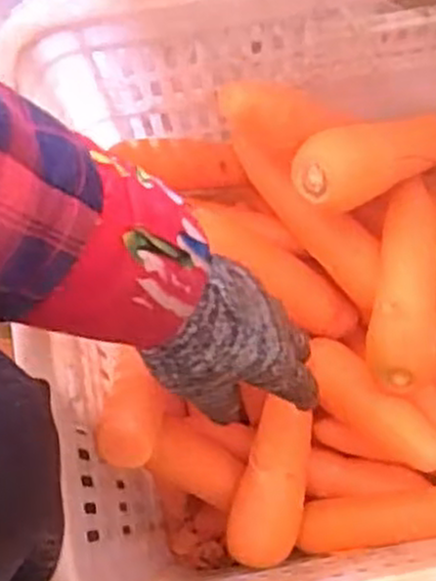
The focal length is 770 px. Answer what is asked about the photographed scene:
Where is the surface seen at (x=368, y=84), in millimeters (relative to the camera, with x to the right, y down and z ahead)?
(112, -152, 572)

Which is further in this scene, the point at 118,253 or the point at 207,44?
the point at 207,44

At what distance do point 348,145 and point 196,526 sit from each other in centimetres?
32.5

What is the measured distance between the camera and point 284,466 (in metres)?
0.519

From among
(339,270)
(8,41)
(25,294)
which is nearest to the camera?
(25,294)

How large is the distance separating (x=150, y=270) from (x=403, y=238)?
235 millimetres

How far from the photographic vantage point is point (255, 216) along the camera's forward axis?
0.598m

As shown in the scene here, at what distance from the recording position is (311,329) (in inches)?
23.36

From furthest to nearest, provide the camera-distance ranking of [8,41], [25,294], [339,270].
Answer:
[339,270], [8,41], [25,294]

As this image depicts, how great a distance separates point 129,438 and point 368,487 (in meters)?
0.186

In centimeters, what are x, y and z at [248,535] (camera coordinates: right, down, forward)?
(2.1, 16.7, 51.6)

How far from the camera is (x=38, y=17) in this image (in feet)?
1.495

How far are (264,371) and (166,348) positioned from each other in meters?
0.062

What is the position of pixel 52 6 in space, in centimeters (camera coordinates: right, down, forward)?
(-9.2, -16.0, 46.0)

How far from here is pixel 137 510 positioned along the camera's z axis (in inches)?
21.50

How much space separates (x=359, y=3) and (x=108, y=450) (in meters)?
0.316

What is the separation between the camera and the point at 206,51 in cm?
50.8

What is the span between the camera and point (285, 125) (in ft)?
1.657

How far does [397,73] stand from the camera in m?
0.569

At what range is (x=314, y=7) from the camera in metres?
0.484

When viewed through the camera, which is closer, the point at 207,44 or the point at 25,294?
the point at 25,294

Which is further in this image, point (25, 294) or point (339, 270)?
point (339, 270)

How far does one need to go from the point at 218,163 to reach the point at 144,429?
0.763ft
